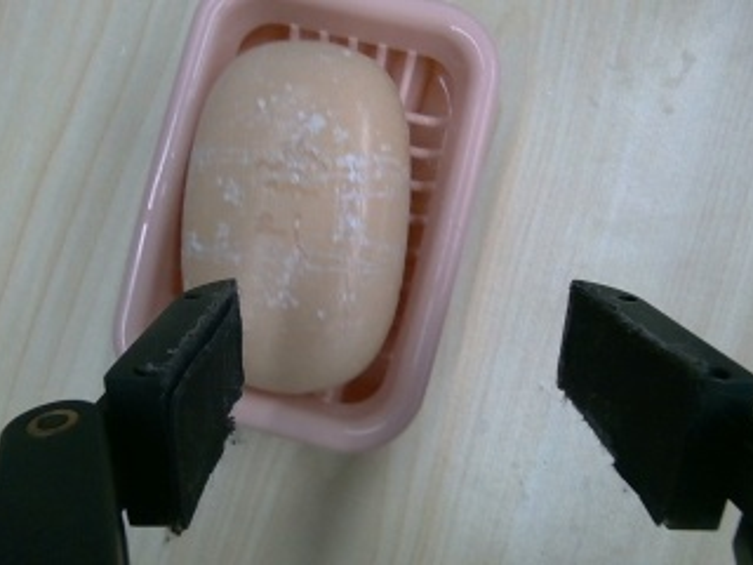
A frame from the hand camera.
What displacement of the pink dish at (429, 43), in camera-frame left/right, up/down and forward/back, would make it coincide with the tan oval soap bar at (297, 191)?
[A] left: 3.5 cm / up: 4.5 cm / back: 2.1 cm
[B] right: 3.5 cm / up: 4.5 cm / back: 2.1 cm
[C] left: 3.5 cm / down: 4.5 cm / back: 2.1 cm
[D] right: 3.5 cm / down: 4.5 cm / back: 2.1 cm
Answer: [C]
Does the tan oval soap bar have a width above 10 cm?
[A] No
[B] Yes
Answer: [A]
